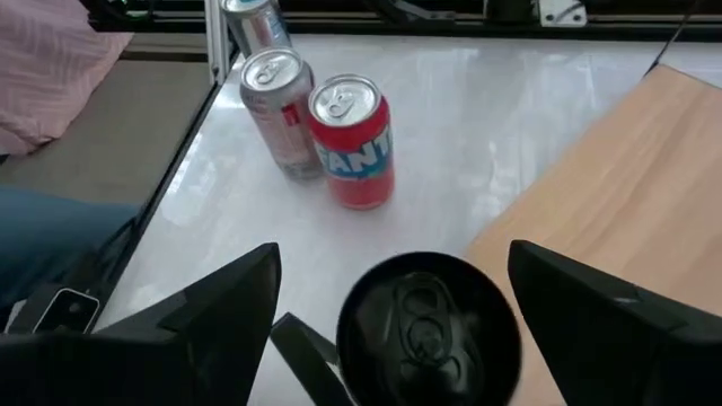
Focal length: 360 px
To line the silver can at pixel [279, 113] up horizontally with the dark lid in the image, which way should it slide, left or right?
Right.

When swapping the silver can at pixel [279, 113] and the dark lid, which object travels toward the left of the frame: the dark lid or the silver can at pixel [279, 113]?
The dark lid.

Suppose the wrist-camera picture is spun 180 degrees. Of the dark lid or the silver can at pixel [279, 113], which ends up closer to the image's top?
The dark lid.

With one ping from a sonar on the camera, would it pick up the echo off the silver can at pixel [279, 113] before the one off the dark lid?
No.

